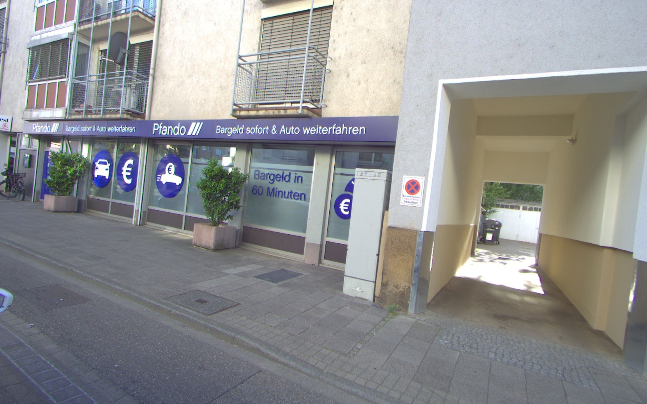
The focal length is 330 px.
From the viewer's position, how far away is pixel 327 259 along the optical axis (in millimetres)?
6859

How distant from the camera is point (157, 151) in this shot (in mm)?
9810

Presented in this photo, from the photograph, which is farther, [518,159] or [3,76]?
[3,76]

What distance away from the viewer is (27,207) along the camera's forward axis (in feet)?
37.4

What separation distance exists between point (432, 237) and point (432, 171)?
862 millimetres

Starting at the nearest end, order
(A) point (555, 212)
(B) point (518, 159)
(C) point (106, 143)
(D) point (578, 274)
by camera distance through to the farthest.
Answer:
(D) point (578, 274)
(A) point (555, 212)
(C) point (106, 143)
(B) point (518, 159)

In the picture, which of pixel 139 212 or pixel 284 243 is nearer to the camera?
pixel 284 243

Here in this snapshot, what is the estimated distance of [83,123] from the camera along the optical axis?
10.4m

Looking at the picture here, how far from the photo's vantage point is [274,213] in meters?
7.56

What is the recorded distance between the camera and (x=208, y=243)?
7.18 metres

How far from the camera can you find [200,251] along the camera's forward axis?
712 cm

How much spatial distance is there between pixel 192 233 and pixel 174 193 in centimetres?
128

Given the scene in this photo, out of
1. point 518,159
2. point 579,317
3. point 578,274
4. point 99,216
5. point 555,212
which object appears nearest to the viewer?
point 579,317

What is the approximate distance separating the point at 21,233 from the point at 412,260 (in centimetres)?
798

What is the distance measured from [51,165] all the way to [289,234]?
1104cm

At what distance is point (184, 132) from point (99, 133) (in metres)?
3.76

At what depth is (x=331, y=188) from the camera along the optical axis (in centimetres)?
688

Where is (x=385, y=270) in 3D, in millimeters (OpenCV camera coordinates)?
(861, 812, 4719)

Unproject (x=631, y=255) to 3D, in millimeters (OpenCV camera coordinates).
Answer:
(3985, 555, 4322)

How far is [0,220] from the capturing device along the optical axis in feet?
27.3

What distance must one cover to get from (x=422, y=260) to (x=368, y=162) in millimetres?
4971

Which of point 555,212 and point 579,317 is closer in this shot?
point 579,317

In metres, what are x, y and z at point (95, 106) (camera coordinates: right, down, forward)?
(-7.70, -3.38, 11.15)
